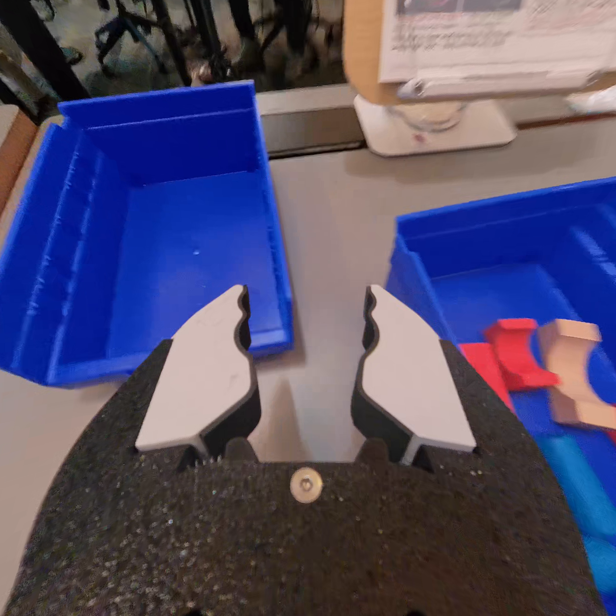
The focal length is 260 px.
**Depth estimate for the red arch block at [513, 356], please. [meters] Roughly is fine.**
About 0.24m.

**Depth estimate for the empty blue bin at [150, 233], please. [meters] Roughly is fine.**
About 0.33m.

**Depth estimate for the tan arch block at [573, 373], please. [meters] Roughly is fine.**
About 0.24m.

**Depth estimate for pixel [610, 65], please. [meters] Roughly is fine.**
About 0.28m.

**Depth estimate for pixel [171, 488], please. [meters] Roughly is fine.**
About 0.05m.

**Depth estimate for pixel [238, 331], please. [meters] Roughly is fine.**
About 0.09m.

